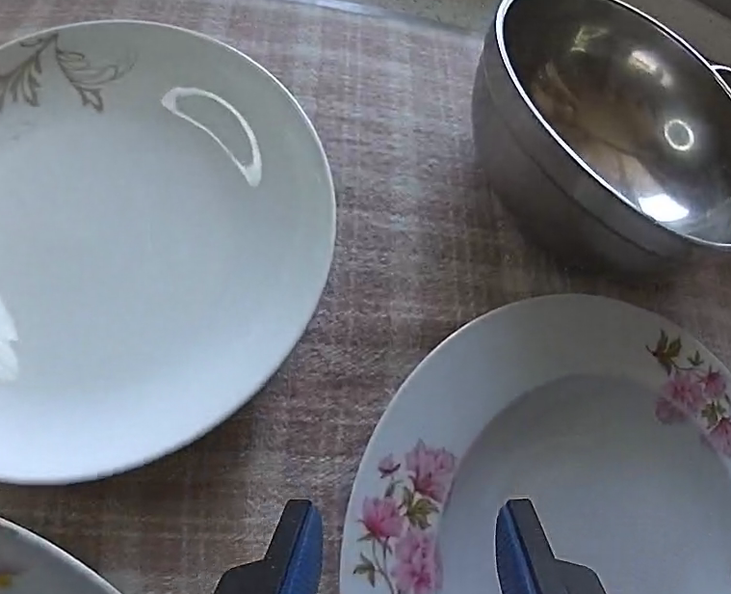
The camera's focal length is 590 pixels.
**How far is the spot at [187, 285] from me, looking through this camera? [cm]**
That's 20.3 centimeters.

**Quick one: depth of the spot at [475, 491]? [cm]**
Close to 18.2 centimeters.

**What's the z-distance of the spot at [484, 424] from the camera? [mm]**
Depth: 187 millimeters.

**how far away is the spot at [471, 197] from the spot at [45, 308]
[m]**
Straight line: 0.179 meters.

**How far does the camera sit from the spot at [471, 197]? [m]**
Looks like 0.257 meters.

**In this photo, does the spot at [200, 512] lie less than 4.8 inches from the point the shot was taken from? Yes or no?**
no

